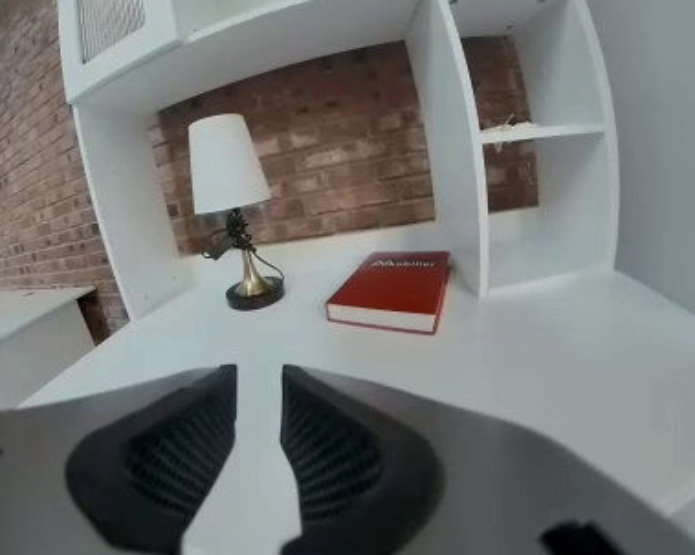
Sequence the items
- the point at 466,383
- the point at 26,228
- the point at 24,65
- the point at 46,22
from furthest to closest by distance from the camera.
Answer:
the point at 26,228 → the point at 24,65 → the point at 46,22 → the point at 466,383

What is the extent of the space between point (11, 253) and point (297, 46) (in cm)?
172.4

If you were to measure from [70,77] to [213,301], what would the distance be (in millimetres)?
594

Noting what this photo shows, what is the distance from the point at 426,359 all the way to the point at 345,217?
0.461 m

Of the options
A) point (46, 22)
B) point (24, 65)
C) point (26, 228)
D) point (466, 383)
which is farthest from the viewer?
point (26, 228)

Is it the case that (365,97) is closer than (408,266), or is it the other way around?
(408,266)

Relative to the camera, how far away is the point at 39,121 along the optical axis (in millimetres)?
535

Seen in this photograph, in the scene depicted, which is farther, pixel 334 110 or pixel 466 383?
pixel 334 110

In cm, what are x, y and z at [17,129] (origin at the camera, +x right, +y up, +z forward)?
(-138.7, 61.1, 52.6)

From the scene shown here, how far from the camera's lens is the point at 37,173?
2.029 ft

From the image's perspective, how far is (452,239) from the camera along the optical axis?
58.2cm

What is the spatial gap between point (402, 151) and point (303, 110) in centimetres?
27.1

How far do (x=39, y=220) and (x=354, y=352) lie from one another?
4.564ft

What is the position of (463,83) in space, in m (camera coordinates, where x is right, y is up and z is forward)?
(0.187, 0.271, 0.355)

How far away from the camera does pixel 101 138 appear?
389mm

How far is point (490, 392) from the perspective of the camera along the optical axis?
0.989 feet

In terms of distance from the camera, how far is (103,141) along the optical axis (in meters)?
0.395

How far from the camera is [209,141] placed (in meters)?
0.406

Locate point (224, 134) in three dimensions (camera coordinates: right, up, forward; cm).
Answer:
(-20.7, 25.3, 41.2)

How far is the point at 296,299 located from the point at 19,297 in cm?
144.6

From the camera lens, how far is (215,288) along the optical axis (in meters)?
0.653

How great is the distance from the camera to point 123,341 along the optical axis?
43.3 cm
